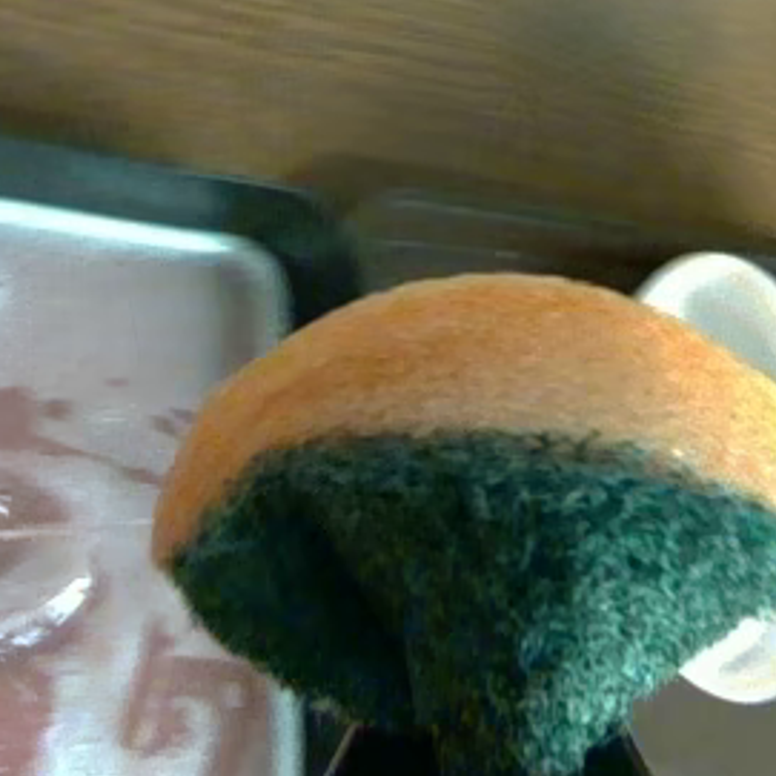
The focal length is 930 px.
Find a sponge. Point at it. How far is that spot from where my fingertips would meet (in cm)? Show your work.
Where the fingertips would meet: pixel (490, 654), depth ≈ 9.5 cm
Sponge: pixel (499, 485), depth ≈ 6.8 cm
Forward = object depth − fingertip depth = 6.8 − 9.5 = -2.7 cm
Right of the fingertips ≈ 0.1 cm
Down from the fingertips ≈ -2.2 cm
Total distance = √(forward² + right² + down²) = √((-2.7)² + 0.1² + (-2.2)²) = 3.5 cm
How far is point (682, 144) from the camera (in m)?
0.449
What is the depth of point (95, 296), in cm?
23.9
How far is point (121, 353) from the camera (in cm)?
24.0
